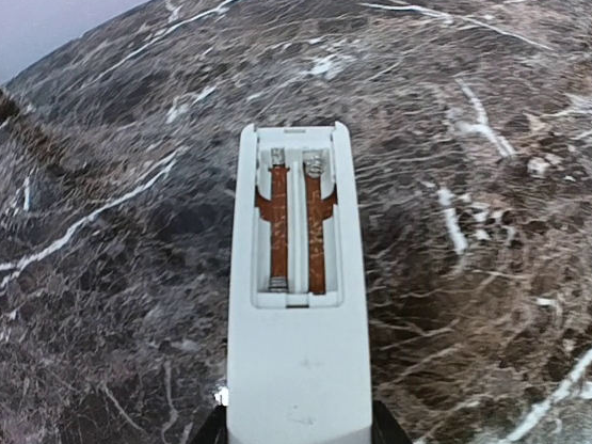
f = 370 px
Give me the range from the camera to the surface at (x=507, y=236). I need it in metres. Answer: 0.171 m
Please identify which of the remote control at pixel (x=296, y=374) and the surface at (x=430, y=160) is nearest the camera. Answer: the remote control at pixel (x=296, y=374)
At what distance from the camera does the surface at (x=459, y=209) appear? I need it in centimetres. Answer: 18.2 cm
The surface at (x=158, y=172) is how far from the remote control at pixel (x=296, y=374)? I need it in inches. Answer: 7.4 in
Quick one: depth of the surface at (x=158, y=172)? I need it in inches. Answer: 9.1 in
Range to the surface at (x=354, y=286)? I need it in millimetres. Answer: 93 mm
